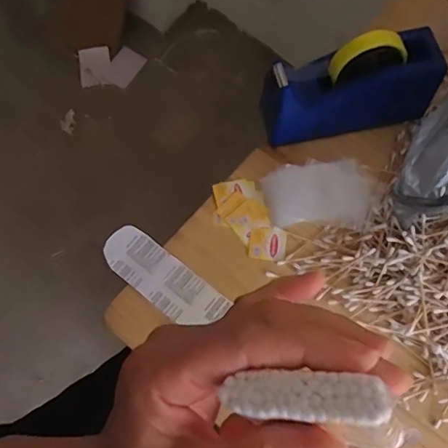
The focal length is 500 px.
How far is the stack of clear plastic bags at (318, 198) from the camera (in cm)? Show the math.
Edges: (264, 199), (376, 191)
Real size ≈ 13.7 cm
Size in pixels = √((376 - 264)² + (199 - 191)²) = 112 px
Depth = focal length · real size / size in pixels = 500 · 13.7 / 112 = 61.2 cm
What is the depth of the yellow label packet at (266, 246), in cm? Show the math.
Edges: (246, 244), (286, 244)
Real size ≈ 4.8 cm
Size in pixels = 286 - 246 = 40 px
Depth = focal length · real size / size in pixels = 500 · 4.8 / 40 = 60.0 cm
